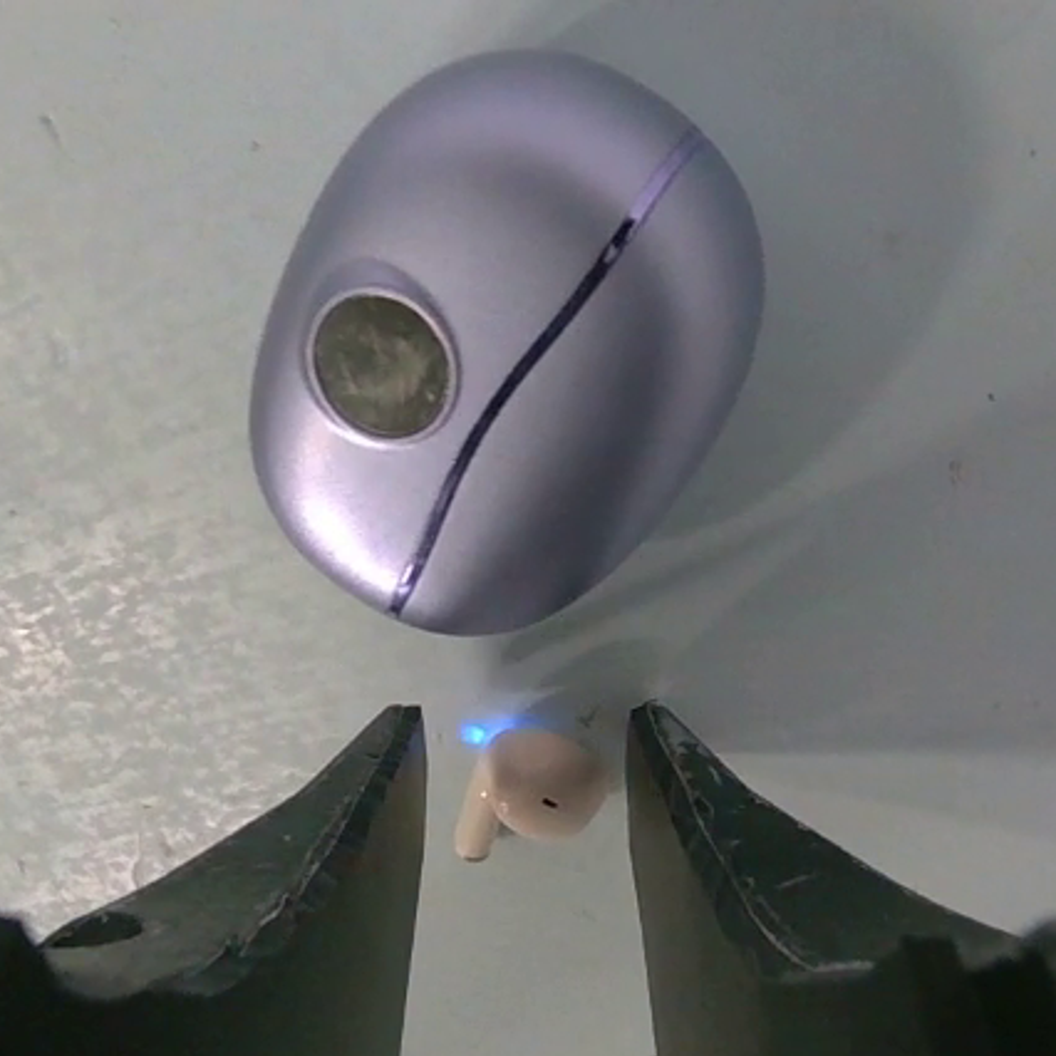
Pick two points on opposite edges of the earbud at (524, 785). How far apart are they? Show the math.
Actual size: about 1.6 cm
Endpoints: (510, 730), (539, 838)
Apparent size = sqrt((539 - 510)^2 + (838 - 730)^2) = 112 px
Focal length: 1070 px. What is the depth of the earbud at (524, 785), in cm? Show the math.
Depth = focal length * actual size / apparent size = 1070 * 1.6 / 112 = 15.3 cm
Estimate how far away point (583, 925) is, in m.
0.173
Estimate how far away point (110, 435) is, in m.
0.152
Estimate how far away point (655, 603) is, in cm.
14.0
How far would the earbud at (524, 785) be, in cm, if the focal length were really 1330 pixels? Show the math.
Depth = focal length * actual size / apparent size = 1330 * 1.6 / 112 = 19.0 cm
